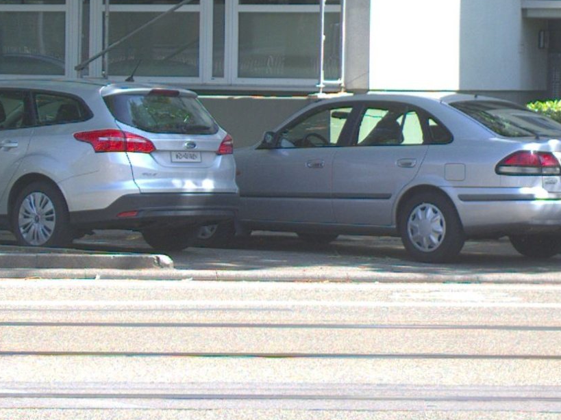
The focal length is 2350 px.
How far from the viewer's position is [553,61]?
34251mm

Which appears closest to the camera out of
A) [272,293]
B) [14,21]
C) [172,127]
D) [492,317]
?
[492,317]

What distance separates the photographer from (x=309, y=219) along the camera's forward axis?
20.7 meters

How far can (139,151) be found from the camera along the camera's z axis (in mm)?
19056

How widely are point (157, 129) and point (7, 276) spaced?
224 cm

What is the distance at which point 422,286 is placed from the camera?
59.1 ft

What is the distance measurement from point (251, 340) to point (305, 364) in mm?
1086

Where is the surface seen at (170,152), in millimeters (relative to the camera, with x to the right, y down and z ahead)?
(-901, -472, 19302)

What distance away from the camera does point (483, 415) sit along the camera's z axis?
426 inches

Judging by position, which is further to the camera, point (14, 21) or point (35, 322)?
point (14, 21)

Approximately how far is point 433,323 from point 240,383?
312 cm

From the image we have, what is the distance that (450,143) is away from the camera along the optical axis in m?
19.6

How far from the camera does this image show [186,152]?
1934 cm

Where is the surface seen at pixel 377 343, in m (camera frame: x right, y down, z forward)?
(0.55, 0.76, 13.49)

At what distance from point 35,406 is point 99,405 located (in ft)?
0.97

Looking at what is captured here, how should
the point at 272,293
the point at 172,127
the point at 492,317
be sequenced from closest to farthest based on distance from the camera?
the point at 492,317
the point at 272,293
the point at 172,127

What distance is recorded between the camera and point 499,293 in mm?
17090

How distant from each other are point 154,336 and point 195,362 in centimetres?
116

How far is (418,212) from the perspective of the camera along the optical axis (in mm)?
19943

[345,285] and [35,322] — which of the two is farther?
[345,285]

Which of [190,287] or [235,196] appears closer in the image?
[190,287]

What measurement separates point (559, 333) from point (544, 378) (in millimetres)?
2230

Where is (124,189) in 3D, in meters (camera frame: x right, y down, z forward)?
(-1.27, -0.16, 19.02)
